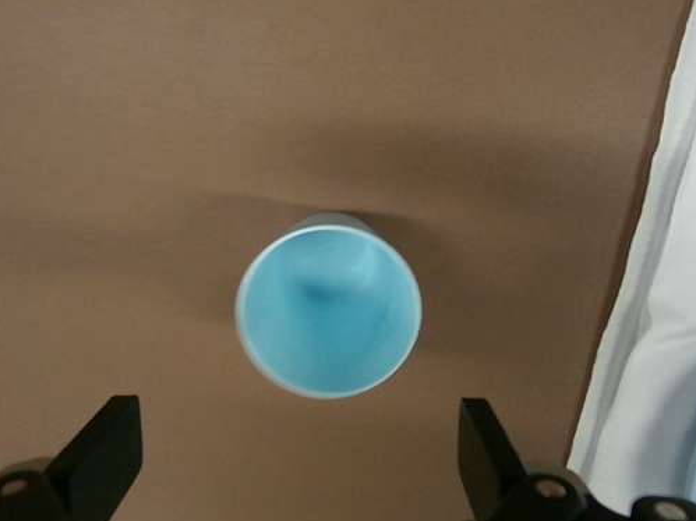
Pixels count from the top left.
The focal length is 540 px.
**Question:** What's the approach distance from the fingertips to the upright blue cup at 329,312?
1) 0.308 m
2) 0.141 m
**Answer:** 2

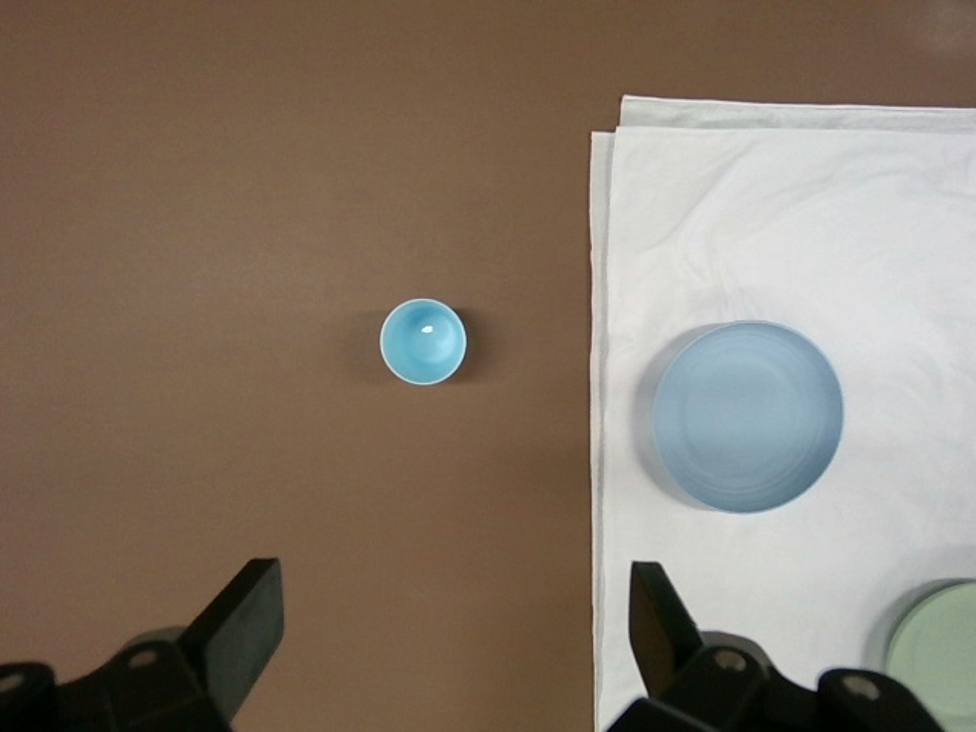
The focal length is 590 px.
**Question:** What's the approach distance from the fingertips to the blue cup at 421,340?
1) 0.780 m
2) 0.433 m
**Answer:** 2

